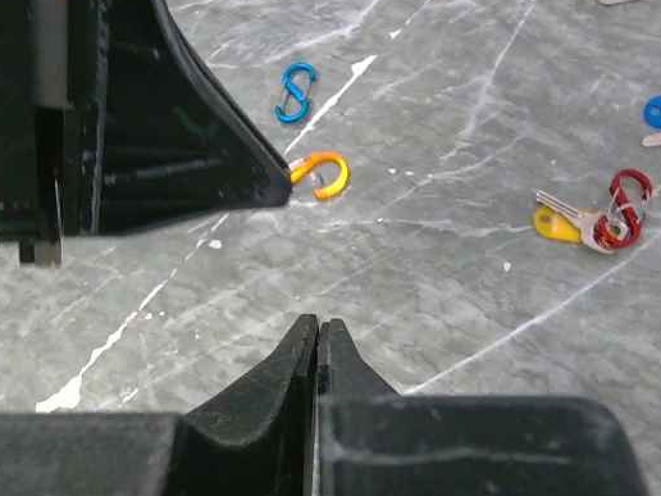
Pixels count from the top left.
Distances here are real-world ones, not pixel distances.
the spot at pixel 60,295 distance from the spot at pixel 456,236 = 10.0 inches
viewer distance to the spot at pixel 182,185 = 6.9 inches
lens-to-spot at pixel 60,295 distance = 12.9 inches
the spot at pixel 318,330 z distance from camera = 5.2 inches
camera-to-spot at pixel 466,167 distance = 12.3 inches
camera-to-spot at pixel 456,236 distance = 11.6 inches
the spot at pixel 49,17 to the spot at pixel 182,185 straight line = 2.8 inches
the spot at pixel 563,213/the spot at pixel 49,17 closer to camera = The spot at pixel 49,17
